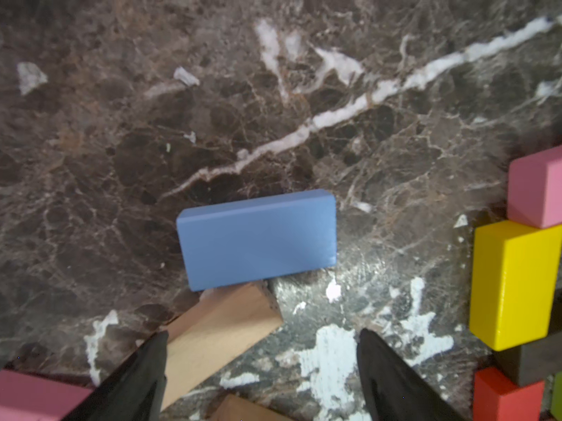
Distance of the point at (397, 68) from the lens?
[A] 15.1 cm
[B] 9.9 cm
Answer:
[B]
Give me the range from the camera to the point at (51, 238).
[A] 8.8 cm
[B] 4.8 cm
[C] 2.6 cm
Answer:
[A]
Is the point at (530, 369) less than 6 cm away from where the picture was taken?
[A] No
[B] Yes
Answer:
[A]
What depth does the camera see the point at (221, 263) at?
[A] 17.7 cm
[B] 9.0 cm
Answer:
[B]
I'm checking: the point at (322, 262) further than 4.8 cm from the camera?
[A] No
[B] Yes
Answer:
[B]
